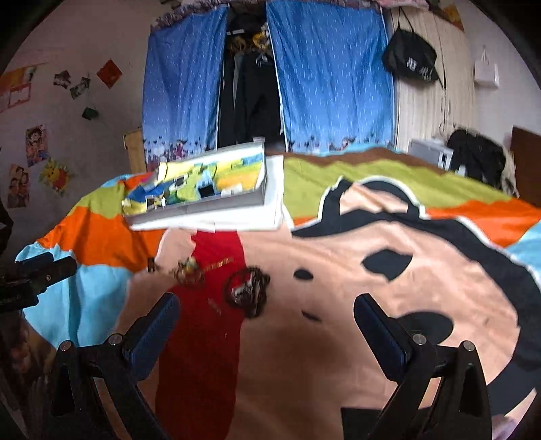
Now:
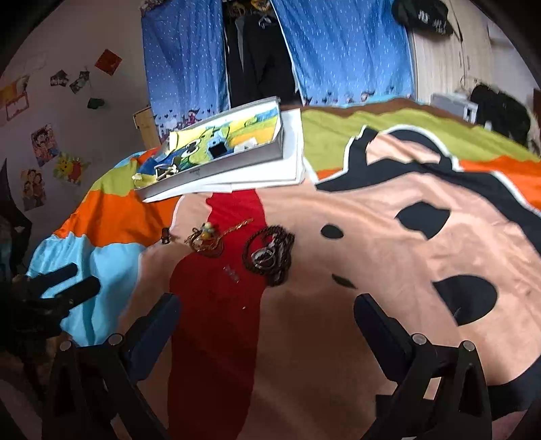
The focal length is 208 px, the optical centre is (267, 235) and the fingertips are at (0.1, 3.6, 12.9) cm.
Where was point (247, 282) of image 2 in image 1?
[227, 313]
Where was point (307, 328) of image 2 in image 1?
[280, 354]
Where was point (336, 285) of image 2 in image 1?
[305, 320]
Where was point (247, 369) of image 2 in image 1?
[229, 387]
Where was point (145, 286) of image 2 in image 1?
[133, 310]
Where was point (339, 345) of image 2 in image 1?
[309, 369]
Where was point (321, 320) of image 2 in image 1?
[292, 348]
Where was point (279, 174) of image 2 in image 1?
[259, 219]
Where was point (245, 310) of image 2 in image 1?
[227, 337]
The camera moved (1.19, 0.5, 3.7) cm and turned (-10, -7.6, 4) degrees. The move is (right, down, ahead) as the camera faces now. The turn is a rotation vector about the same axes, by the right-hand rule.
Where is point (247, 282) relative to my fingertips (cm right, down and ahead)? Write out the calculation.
Same point in image 1: (227, 313)
Lens distortion: too large to triangulate
Depth by eye ≈ 22.4 cm
Right of the camera = (x - centre x) * depth / focal length = (247 - 267) * 22.4 / 208 = -2.2 cm
Down from the camera = (y - centre y) * depth / focal length = (282 - 235) * 22.4 / 208 = 5.1 cm
From the fingertips = (right, down, depth) - fingertips = (-2.2, 5.1, 22.4) - (0.1, 3.6, 12.9) = (-2.3, 1.5, 9.5) cm
Is that point where the fingertips would close? no
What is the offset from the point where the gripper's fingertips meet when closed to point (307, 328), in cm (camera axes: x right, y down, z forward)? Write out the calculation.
Same point in image 1: (280, 354)
Lens distortion: too large to triangulate
Depth by eye ≈ 16.5 cm
Right of the camera ≈ 3.4 cm
Down from the camera ≈ 8.0 cm
From the fingertips = (right, down, depth) - fingertips = (3.4, 8.0, 16.5) - (0.1, 3.6, 12.9) = (3.3, 4.4, 3.6) cm
Is that point where the fingertips would close? no
